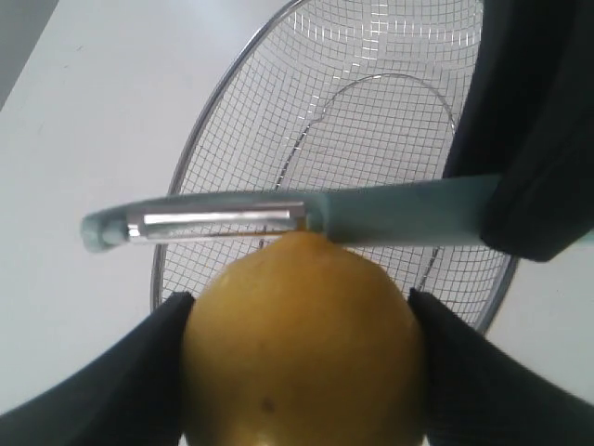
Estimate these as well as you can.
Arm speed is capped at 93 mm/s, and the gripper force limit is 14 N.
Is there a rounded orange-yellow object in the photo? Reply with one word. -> Yes
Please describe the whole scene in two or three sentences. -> A blurry, rounded orange-yellow object is close to the camera at the bottom, with dark gripper parts around the edges. A teal bar with a shiny metal piece crosses the view just above it. Behind them, a wire mesh basket rests on a white surface.
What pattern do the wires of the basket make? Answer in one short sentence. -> The thin wires cross to make a fine grid.
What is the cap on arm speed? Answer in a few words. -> 93 mm/s
Can you tell if pixel x=112, y=176 is more than 19 cm away from the camera? -> Yes
Would you say pixel x=159, y=278 or pixel x=247, y=111 is farther from the camera? -> Pixel x=247, y=111
Tell me the distance between the camera and the point at x=301, y=344. (Unit: centimetres) -> Around 8.6 cm
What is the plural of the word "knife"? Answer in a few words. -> Knives
If I'm looking through this camera, how far away is pixel x=298, y=241? (Unit: centimetres) -> Around 10.3 cm
